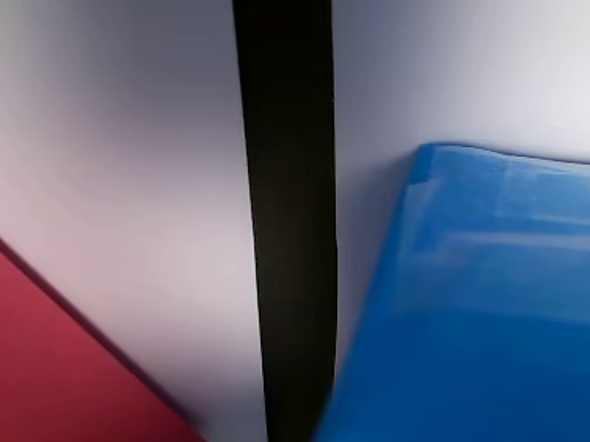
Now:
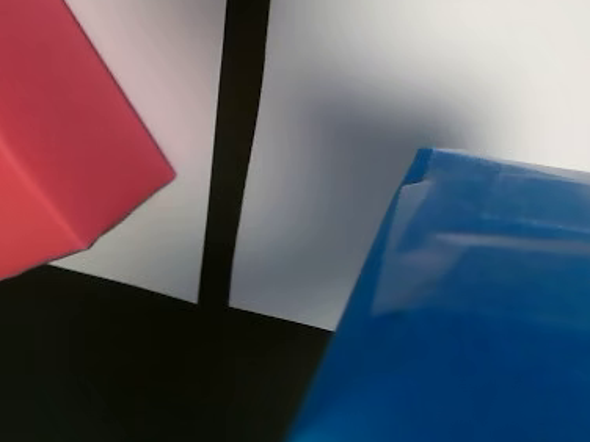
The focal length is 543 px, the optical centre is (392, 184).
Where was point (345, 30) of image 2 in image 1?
[67, 165]
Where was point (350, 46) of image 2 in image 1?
[87, 186]
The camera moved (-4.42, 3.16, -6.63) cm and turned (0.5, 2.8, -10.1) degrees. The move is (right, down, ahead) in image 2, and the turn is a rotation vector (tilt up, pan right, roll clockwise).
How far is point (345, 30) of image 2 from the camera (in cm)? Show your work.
Same point in image 1: (67, 165)
Lens distortion: small
With the camera's turn undone = (67, 165) rotated by (-0.5, -2.8, 10.1) degrees = (39, 108)
Shift in x = 39 - 345 = -306 px
Pixels from centre = 39 - 392 = -353 px
Depth = (focal length × move right - pixels from centre × move ahead) / shift = (543 × (-4.42) - (-353) × (-6.63)) / (-306) = (-2400.06 - 2340.39) / (-306) = -4740.45 / (-306) = 15.5 cm
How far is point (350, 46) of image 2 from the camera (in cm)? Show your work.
Same point in image 1: (87, 186)
Lens distortion: small
With the camera's turn undone = (87, 186) rotated by (-0.5, -2.8, 10.1) degrees = (55, 133)
Shift in x = 55 - 350 = -295 px
Pixels from centre = 55 - 392 = -337 px
Depth = (focal length × move right - pixels from centre × move ahead) / shift = (543 × (-4.42) - (-337) × (-6.63)) / (-295) = (-2400.06 - 2234.31) / (-295) = -4634.37 / (-295) = 15.7 cm
